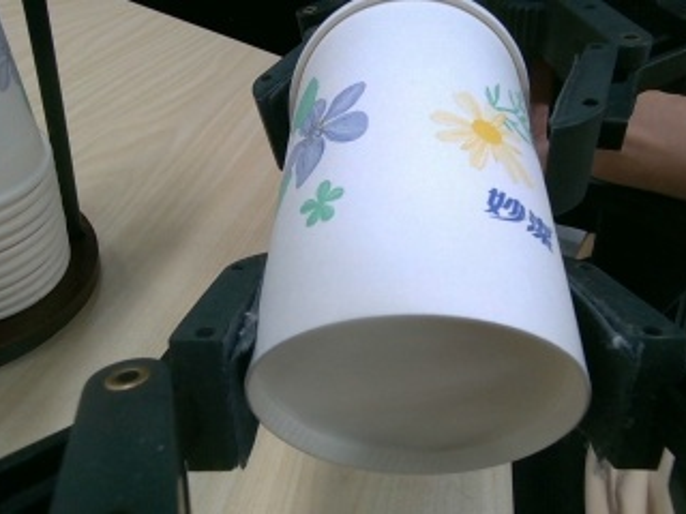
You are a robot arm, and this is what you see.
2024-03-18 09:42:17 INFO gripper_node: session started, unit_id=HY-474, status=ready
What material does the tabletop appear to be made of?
The tabletop appears to be made of light wood or a wood-effect laminate.
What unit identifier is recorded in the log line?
HY-474
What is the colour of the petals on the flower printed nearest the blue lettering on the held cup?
The petals of that flower are yellow.
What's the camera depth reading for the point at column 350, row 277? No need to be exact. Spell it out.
two inches
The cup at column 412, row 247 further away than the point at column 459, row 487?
no
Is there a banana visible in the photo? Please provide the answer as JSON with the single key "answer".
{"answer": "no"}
